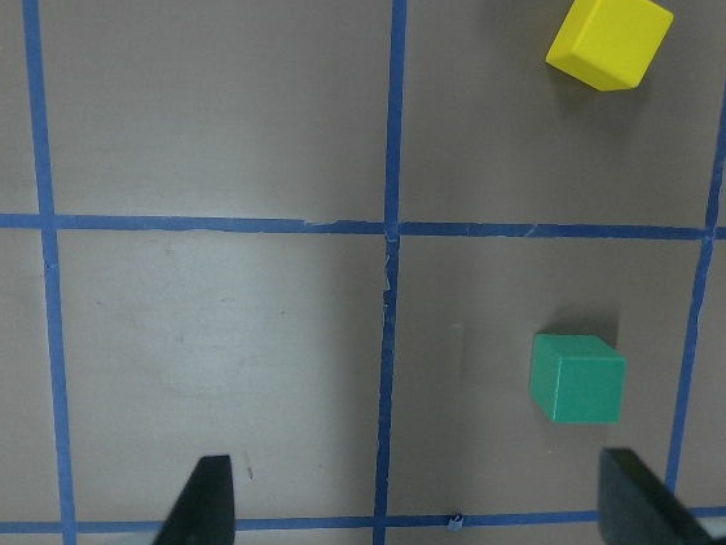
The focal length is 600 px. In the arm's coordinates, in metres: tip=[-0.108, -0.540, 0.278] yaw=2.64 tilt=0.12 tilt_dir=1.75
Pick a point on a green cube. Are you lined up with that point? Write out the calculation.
Green cube: at (577, 373)
Going straight down, the gripper lands at: (353, 253)
Error right in the image ≈ 0.153 m
Error up in the image ≈ -0.081 m
Image right, in the arm's axes = (cos(yaw), sin(yaw)) = (cos(2.64), sin(2.64)) = (-0.877, 0.481)
Image up, in the arm's axes = (-sin(yaw), cos(yaw)) = (-0.481, -0.877)
Move = error right × image right + error up × image up = 0.153 × (-0.877, 0.481) + (-0.081) × (-0.481, -0.877) = (-0.095, 0.145) m
Target = tip + move = (-0.108, -0.540) + (-0.095, 0.145) = (-0.203, -0.395) m
Distance to move = √((-0.095)² + 0.145²) = 0.173 m
Lined up (within 0.02 m)? 0.173 ≥ 0.02, so no
